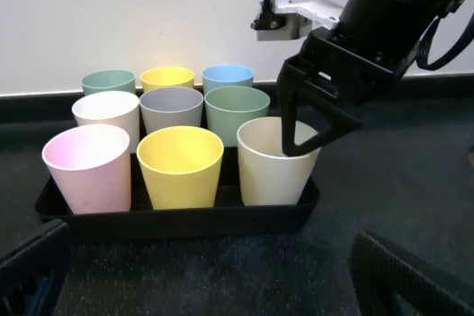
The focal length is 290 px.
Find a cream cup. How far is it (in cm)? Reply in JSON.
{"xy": [270, 174], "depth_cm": 25.2}
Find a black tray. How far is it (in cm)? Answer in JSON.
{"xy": [182, 227], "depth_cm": 27.7}
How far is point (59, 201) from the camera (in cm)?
30.1
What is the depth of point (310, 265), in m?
0.26
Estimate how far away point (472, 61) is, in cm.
51.9
